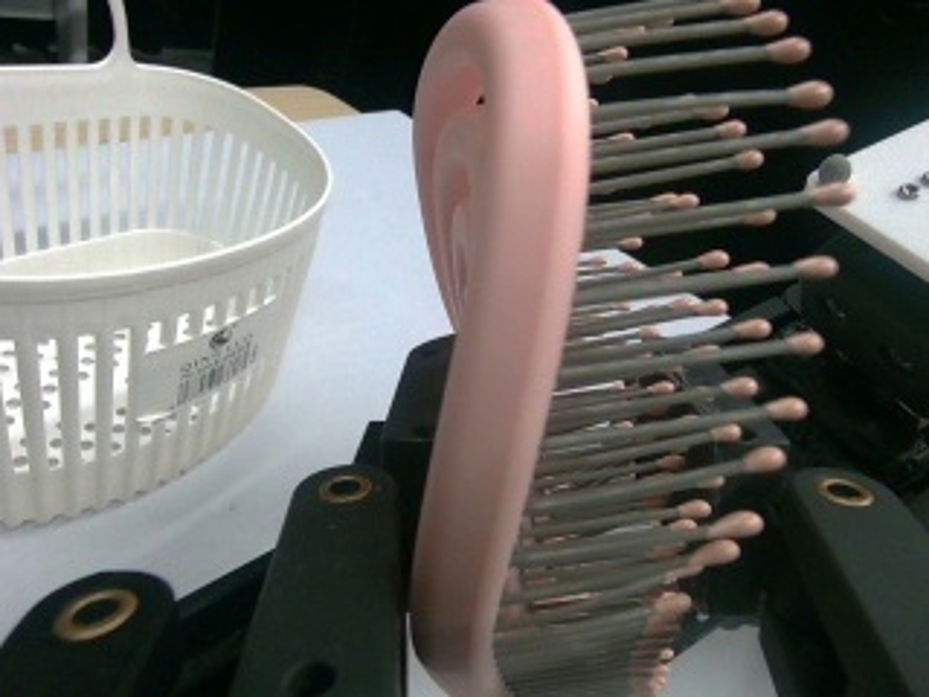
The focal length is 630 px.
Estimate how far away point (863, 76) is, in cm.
105.4
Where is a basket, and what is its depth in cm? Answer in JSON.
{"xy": [108, 193], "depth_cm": 25.2}
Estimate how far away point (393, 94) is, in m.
1.464
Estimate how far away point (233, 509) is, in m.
0.226
